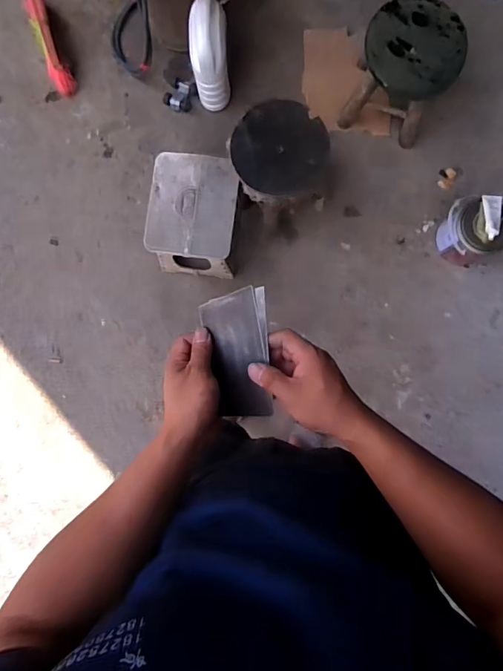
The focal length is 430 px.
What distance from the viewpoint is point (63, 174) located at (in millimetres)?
1436

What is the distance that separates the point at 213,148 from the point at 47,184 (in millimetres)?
568

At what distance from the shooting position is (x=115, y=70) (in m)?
1.456

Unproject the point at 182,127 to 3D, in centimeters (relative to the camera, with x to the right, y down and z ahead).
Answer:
(-22.8, -68.4, 141.8)

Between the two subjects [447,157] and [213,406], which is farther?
[447,157]

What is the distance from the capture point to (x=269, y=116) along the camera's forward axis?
1.135 metres

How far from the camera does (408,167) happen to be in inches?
55.38

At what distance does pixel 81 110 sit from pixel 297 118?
2.547ft

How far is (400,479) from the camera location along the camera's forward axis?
1.283 ft

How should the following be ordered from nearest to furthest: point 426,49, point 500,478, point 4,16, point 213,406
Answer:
point 213,406, point 426,49, point 500,478, point 4,16

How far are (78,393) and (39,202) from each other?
2.121 ft

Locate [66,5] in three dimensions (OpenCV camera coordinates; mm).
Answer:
(-627, -1116, 1461)

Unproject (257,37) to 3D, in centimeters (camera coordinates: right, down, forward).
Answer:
(1.8, -98.1, 142.2)

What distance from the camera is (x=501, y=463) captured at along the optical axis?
133.6cm

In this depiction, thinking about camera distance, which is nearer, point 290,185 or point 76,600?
point 76,600

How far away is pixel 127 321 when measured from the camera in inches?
54.50

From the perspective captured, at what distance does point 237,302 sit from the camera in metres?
0.459

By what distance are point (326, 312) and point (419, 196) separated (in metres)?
0.490

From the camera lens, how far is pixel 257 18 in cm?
143.8

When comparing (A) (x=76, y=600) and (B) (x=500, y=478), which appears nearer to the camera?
(A) (x=76, y=600)

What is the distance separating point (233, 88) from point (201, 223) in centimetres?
56.8

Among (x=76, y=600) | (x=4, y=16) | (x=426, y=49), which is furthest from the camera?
(x=4, y=16)

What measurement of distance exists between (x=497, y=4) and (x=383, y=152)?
0.623 meters
